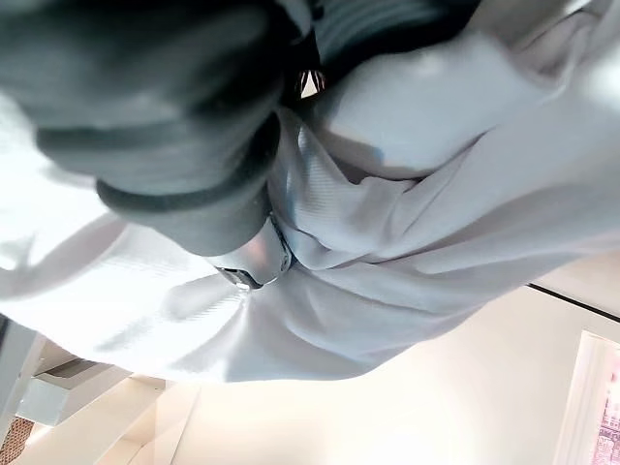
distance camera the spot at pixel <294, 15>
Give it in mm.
about 61 mm

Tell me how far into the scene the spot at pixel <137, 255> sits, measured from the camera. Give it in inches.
about 4.1 in

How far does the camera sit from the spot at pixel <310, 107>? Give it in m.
about 0.092 m

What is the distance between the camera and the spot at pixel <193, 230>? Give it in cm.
about 8.2 cm

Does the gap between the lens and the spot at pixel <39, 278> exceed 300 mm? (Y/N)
N

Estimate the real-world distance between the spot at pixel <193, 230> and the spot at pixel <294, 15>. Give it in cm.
about 5.4 cm

